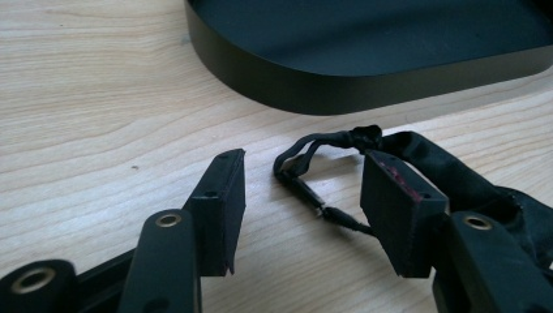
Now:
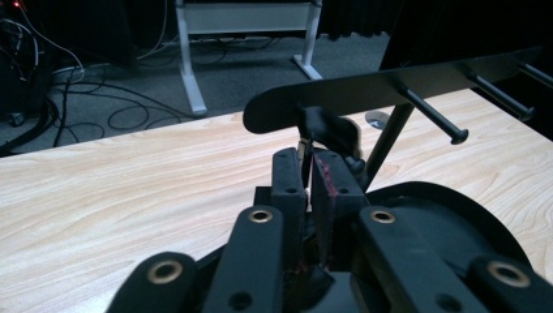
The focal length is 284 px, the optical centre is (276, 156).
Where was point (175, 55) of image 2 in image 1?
out of view
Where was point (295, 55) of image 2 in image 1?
out of view
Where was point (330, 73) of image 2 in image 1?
out of view
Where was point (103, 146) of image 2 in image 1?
out of view
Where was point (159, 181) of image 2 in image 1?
out of view
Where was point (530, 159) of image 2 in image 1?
out of view
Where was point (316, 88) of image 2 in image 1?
moved
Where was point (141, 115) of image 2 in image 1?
out of view
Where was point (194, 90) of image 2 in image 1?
out of view
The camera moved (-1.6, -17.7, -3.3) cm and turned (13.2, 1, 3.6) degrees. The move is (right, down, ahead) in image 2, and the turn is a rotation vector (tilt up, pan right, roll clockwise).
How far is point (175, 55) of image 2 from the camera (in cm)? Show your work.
Same point in image 1: out of view, so can't triangulate
Depth by eye ≈ 175.8 cm
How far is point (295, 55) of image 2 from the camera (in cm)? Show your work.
Same point in image 1: out of view, so can't triangulate
Depth by eye ≈ 184.7 cm
